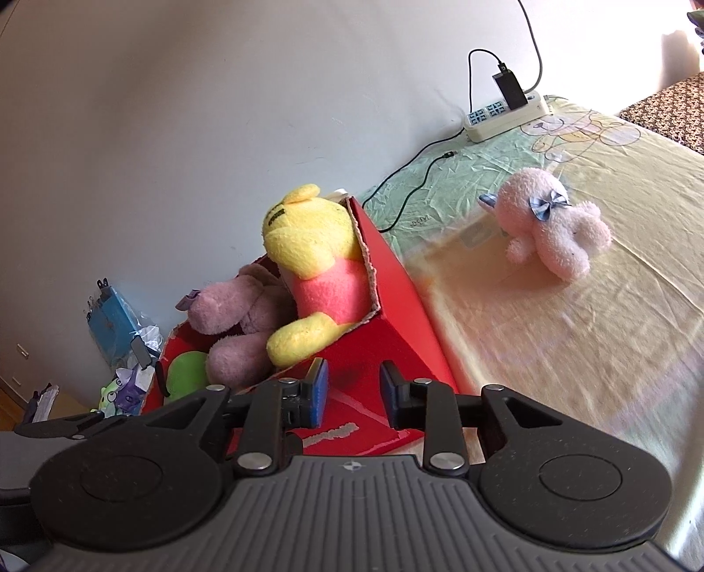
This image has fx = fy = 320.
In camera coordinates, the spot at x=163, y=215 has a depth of 70.7 centimetres.
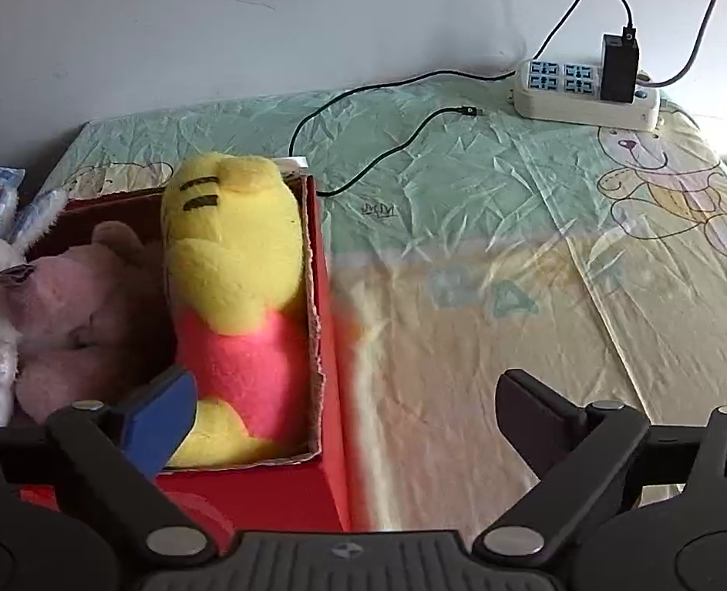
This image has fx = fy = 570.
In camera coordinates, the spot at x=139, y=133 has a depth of 66.6 centimetres.
